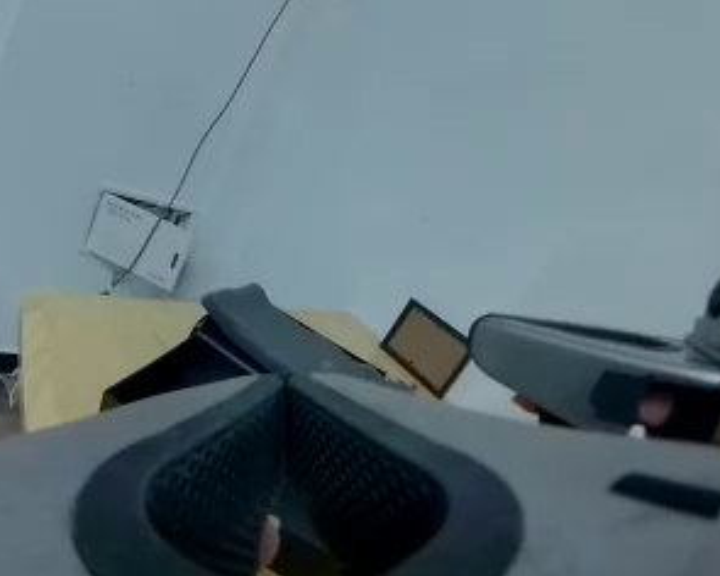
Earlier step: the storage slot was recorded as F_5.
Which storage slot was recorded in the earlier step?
Slot F_5
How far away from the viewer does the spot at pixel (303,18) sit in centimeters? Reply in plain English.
The depth at the spot at pixel (303,18) is 87.1 cm.
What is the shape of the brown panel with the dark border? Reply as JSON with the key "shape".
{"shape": "rectangle"}
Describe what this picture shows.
Grey and black gripper-like parts fill the foreground, with a yellowish surface, a dark-framed brown panel and a white wall box with a thin cable against a pale wall behind them.
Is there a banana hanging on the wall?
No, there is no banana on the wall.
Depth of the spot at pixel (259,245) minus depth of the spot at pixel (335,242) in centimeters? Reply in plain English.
With the spot at pixel (335,242) set to zero depth, the spot at pixel (259,245) sits at 14.0 cm.
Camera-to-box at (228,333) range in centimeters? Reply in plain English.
The depth of the box at (228,333) is 36.6 cm.
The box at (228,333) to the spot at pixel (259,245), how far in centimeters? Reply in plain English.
The box at (228,333) and the spot at pixel (259,245) sit about 64.5 cm from each other.
